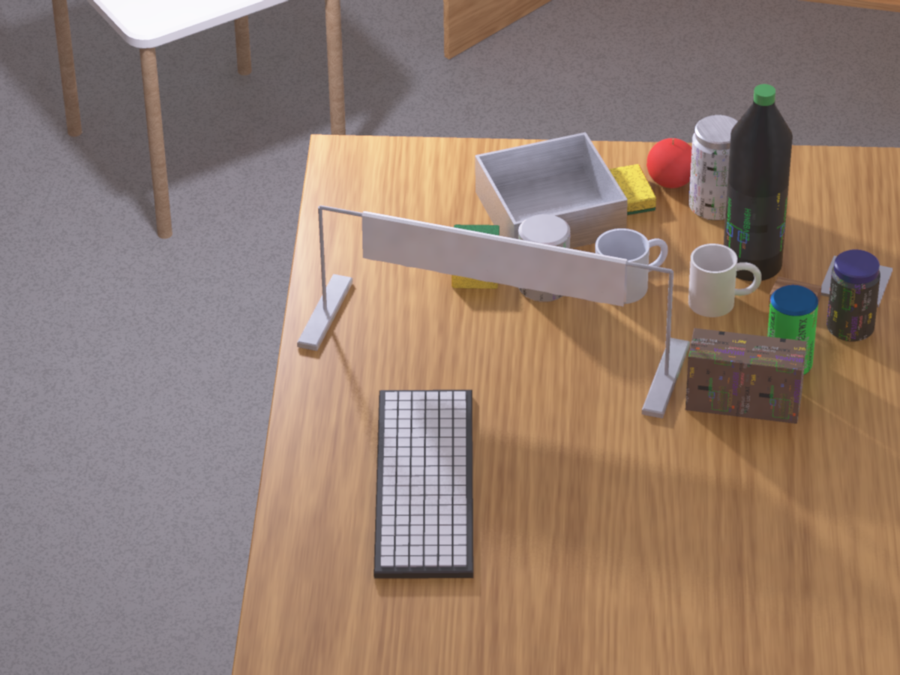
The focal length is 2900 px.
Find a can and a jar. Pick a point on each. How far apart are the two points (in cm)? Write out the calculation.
Can: at (794, 317), depth ≈ 399.9 cm
Jar: at (853, 295), depth ≈ 407.2 cm
Difference in the image plane ≈ 9.7 cm
Depth difference = 407.2 - 399.9 = 7.3 cm
Straight-line distance = √(difference in the image plane² + depth difference²) = √(9.7² + 7.3²) = 12.1 cm
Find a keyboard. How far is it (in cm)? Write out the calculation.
Location: (424, 485)
Edge pixels: (376, 484), (472, 484)
Span in pixels = 472 - 376 = 96 px
Actual span ≈ 12.9 cm
Distance = focal length · actual span / span in pixels = 2900 · 12.9 / 96 = 389.7 cm
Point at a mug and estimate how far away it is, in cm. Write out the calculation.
Location: (716, 280)
Edge pixels: (689, 279), (759, 283)
Span in pixels = √((759 - 689)² + (283 - 279)²) = 70 px
Actual span ≈ 10.6 cm
Distance = focal length · actual span / span in pixels = 2900 · 10.6 / 70 = 439.1 cm
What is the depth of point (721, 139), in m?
4.26
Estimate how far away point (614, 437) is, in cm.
398.7
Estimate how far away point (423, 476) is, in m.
3.91
